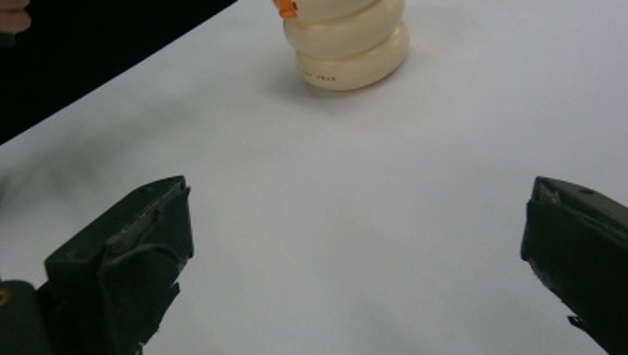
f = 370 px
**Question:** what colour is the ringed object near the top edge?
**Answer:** Cream / off-white.

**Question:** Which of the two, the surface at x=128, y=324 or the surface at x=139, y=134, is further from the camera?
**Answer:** the surface at x=139, y=134

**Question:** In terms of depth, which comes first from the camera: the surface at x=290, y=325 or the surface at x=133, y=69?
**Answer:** the surface at x=290, y=325

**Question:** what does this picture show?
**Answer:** A gripper camera view of an open gripper over a light surface, with a rounded, stacked-ring object farther back.

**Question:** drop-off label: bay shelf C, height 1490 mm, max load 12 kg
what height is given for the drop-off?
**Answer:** The drop-off height is given as 1490 mm.

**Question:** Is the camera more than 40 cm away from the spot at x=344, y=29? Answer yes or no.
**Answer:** no

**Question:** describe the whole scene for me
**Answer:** A pale, mostly bare surface fills most of the view, with a cream ridged object partly cut off at the top and a bit of orange on it. Two dark, worn gripper fingers come in from the lower left and the right, wide apart with nothing between them. The top left corner is black past the surface's edge.

